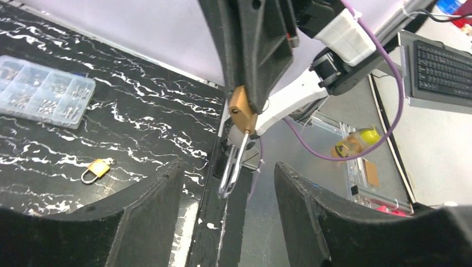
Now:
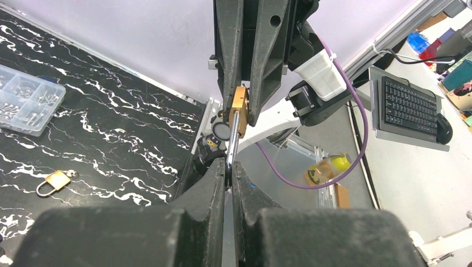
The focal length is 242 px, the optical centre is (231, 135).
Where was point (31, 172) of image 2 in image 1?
[74, 162]
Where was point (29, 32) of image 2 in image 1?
[55, 31]
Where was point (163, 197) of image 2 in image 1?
[196, 179]
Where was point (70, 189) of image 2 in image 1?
[110, 176]
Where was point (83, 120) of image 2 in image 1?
[114, 111]
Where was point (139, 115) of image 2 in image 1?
[165, 102]
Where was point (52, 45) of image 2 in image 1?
[76, 41]
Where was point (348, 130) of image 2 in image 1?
[371, 106]
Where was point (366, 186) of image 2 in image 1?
[394, 161]
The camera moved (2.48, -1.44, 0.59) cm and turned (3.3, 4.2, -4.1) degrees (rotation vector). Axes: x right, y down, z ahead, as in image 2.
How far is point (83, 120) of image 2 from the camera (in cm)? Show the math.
In image 1: (114, 111)
Lens distortion: small
Without the rotation = (114, 111) rotated by (-3.3, -4.2, 4.1) degrees = (94, 115)
Shift in x = 94 − 83 = 11 px
Pixels from centre = 94 − 231 = -137 px
Depth = (focal length × move right − pixels from centre × move ahead) / shift = (242 × 2.48 − (-137) × 0.59) / 11 = (600.16 − (-80.83)) / 11 = 680.99 / 11 = 61.9 cm
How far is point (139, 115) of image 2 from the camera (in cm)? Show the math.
In image 1: (165, 102)
Lens distortion: small
Without the rotation = (165, 102) rotated by (-3.3, -4.2, 4.1) degrees = (148, 110)
Shift in x = 148 − 139 = 9 px, too small to triangulate
Depth ≈ 70.3 cm
